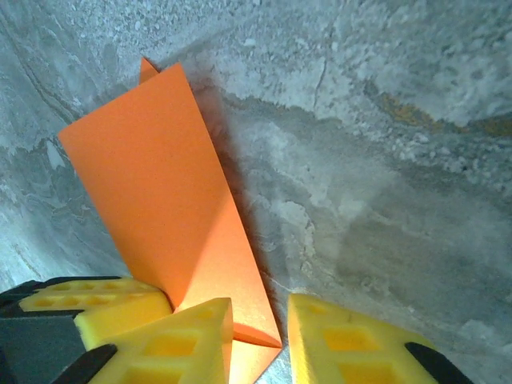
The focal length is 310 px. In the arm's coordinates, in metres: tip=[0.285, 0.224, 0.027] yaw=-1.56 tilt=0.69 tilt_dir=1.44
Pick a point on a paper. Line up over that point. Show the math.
Paper: at (161, 193)
Spot straight below the gripper: (283, 290)
Offset right in the picture ≈ -0.053 m
Offset up in the picture ≈ 0.025 m
Picture right, in the arm's axes = (cos(yaw), sin(yaw)) = (cos(-1.56), sin(-1.56)) = (0.011, -1.000)
Picture up, in the arm's axes = (-sin(yaw), cos(yaw)) = (1.000, 0.011)
Move = offset right × picture right + offset up × picture up = -0.053 × (0.011, -1.000) + 0.025 × (1.000, 0.011) = (0.024, 0.053) m
New position = tip + move = (0.285, 0.224) + (0.024, 0.053) = (0.309, 0.277) m
Length of the move = √(0.024² + 0.053²) = 0.058 m
Lined up to begin with (within 0.02 m)? 0.058 ≥ 0.02, so no
